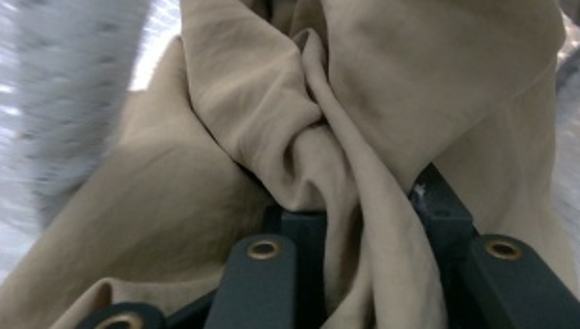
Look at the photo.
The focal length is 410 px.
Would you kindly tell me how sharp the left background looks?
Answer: Somewhat blurry
Looking at this photo, what's the depth of the beige cloth near (341,120)?
Answer: 8.0 cm.
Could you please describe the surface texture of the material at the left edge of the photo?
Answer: Bumpy, like bubble wrap
Distance of the beige cloth near (341,120) relative to the spot at (193,208)?
Answer: 3.8 cm.
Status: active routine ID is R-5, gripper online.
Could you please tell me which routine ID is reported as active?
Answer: The active routine ID is R-5.
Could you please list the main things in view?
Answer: Fabric, dark gripper fingers, bubble-wrap-like material
Looking at this photo, what's the depth of the spot at (193,208)?
Answer: 9.1 cm.
